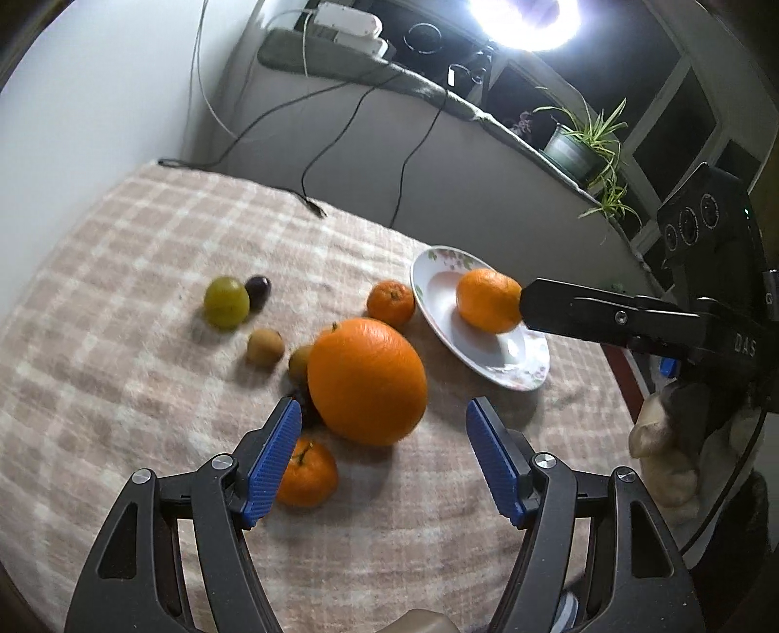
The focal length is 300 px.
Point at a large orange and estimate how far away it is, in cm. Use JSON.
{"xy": [366, 374], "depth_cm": 14.4}
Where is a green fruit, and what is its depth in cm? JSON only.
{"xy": [225, 302], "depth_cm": 17.3}
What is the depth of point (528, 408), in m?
0.27
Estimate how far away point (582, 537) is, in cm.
19.1
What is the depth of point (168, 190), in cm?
23.1
